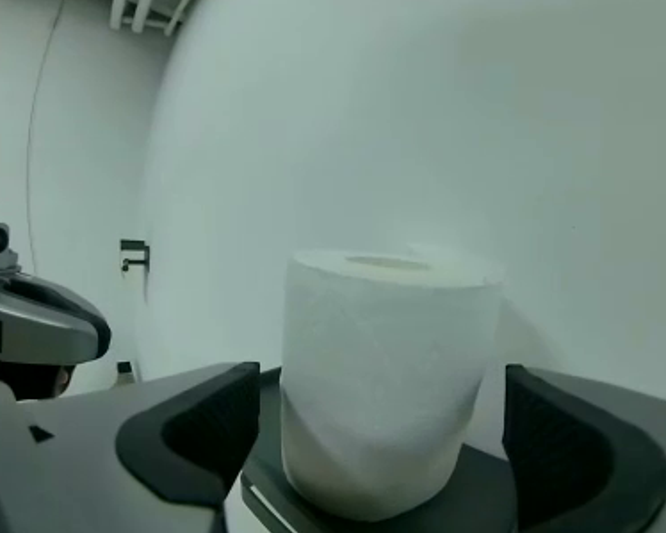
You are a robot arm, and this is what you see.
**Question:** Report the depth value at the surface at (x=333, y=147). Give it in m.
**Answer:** The depth is 0.206 metres.

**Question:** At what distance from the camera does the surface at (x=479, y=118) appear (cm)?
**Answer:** 12.1 centimetres from the camera.

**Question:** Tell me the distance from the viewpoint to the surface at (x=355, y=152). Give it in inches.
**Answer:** It's 7.5 inches away.

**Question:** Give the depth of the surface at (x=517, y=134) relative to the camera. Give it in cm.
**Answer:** The surface at (x=517, y=134) sits about 10.8 centimetres away.

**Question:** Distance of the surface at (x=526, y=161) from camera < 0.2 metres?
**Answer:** yes

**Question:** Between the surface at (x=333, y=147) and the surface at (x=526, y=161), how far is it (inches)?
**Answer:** Approximately 5.7 inches.

